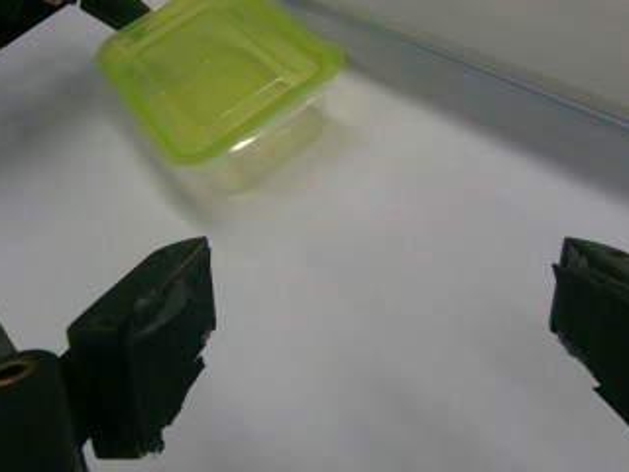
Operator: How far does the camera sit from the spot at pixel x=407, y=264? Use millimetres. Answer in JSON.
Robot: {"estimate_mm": 220}
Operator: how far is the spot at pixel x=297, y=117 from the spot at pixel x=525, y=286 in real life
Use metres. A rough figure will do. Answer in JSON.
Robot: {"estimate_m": 0.18}
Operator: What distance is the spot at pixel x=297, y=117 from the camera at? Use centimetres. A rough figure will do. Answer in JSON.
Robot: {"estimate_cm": 29}
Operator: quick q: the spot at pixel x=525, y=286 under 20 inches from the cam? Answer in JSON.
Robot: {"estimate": true}
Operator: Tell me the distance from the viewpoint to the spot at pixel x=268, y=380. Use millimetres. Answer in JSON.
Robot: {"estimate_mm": 209}
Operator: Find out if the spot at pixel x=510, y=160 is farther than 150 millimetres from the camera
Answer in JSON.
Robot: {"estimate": true}
